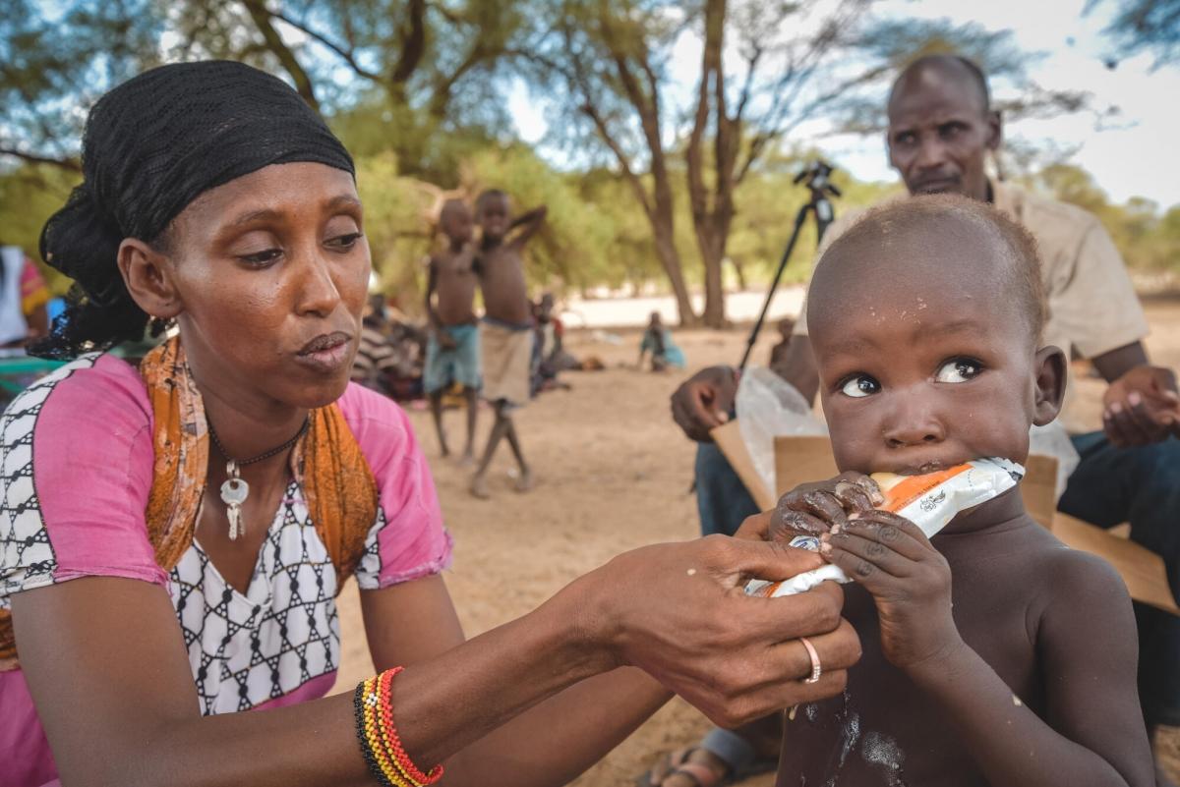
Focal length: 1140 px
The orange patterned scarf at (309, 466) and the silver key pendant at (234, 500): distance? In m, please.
Roughly 0.061 m.
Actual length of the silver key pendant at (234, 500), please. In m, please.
Roughly 0.056 m.
